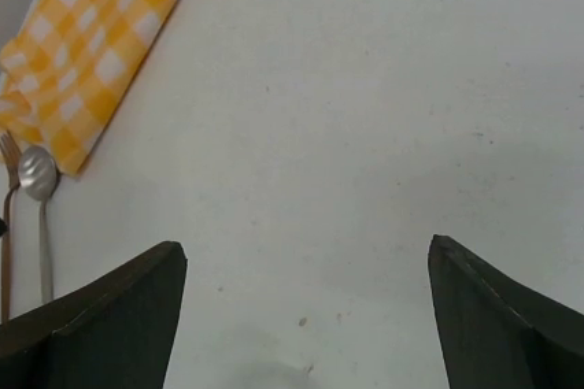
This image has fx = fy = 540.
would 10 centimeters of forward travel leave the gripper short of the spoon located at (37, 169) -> Yes.
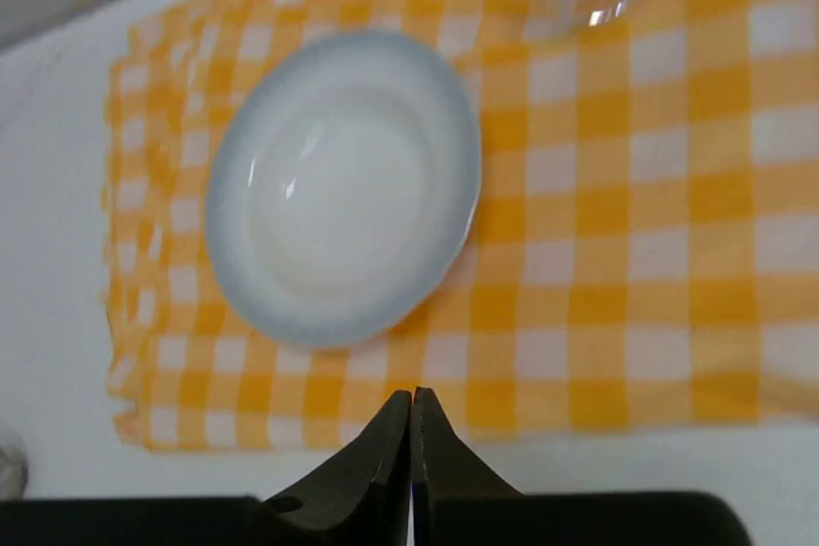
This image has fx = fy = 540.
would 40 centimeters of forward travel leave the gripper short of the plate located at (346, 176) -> No.
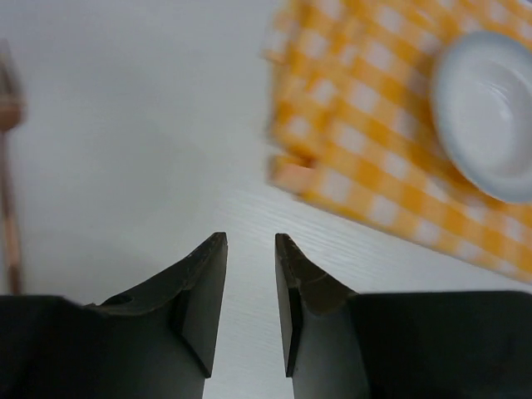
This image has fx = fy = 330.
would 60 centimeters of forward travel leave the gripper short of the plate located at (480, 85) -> No.
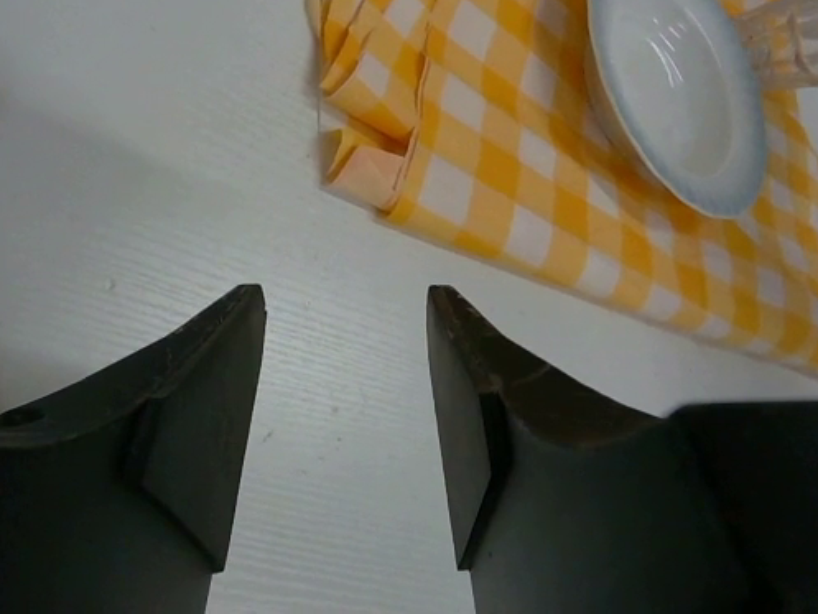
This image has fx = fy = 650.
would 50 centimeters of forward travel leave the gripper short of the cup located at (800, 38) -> No.
